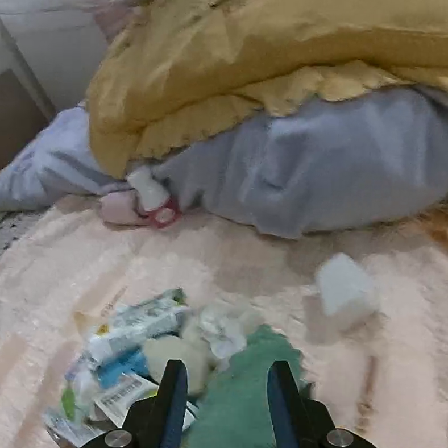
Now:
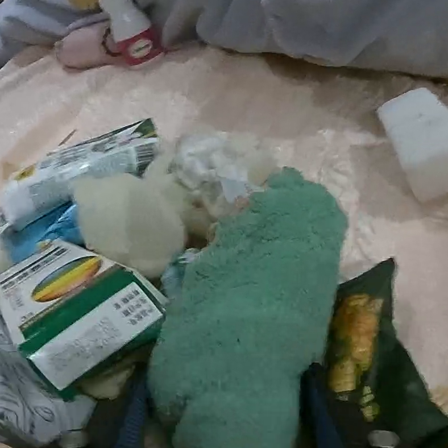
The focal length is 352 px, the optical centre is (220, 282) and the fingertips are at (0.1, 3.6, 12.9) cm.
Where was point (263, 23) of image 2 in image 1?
[244, 209]
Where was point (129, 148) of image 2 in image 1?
[170, 313]
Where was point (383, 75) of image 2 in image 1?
[330, 232]
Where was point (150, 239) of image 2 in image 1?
[190, 375]
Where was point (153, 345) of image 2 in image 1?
[189, 432]
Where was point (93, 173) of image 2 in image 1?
[150, 332]
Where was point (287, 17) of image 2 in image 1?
[256, 210]
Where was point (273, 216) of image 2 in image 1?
[257, 357]
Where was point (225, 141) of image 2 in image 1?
[228, 309]
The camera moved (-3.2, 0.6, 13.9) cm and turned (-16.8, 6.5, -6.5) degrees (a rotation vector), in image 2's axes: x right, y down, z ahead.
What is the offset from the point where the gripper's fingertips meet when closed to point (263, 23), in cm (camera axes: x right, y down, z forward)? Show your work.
Same point in image 1: (244, 209)
Lens distortion: too large to triangulate
Depth ≈ 22.1 cm
Right of the camera ≈ 3.4 cm
Down from the camera ≈ -20.5 cm
Offset = (right, down, depth) - fingertips = (3.4, -20.5, 22.1) - (0.1, 3.6, 12.9) = (3.3, -24.1, 9.2) cm
Is that point where the fingertips would close? no
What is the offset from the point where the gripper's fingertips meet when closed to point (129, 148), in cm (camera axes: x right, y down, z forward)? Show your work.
Same point in image 1: (170, 313)
Lens distortion: too large to triangulate
Depth ≈ 20.9 cm
Right of the camera ≈ -5.8 cm
Down from the camera ≈ -8.6 cm
Offset = (right, down, depth) - fingertips = (-5.8, -8.6, 20.9) - (0.1, 3.6, 12.9) = (-5.9, -12.2, 8.0) cm
Is that point where the fingertips would close? no
